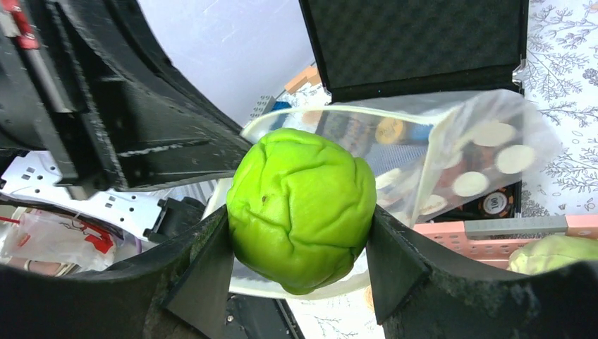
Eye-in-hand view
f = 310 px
Guess how far the pale cabbage at column 553, row 254 is from the lens.
Answer: 24.5 centimeters
How far away from the viewer does the spot at pixel column 299, row 233 sit?
Answer: 10.6 centimeters
